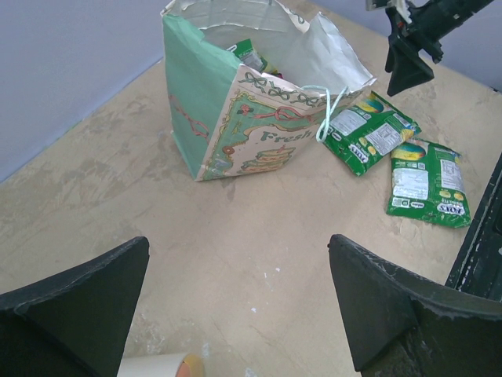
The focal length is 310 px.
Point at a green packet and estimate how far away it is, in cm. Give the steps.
Location: (427, 184)
Edges: (392, 179), (463, 185)
Span in the image = √((463 - 392)² + (185 - 179)²) = 71 px
Physical span ≈ 12.1 cm
Distance = focal length · physical span / span in the image = 310 · 12.1 / 71 = 52.8 cm
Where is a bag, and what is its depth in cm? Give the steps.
Location: (243, 119)
Edges: (168, 92), (366, 69)
Span in the image = √((366 - 168)² + (92 - 69)²) = 199 px
Physical span ≈ 27.8 cm
Distance = focal length · physical span / span in the image = 310 · 27.8 / 199 = 43.3 cm
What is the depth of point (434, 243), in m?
0.52
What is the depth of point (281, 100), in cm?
36.4
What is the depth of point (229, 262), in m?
0.49
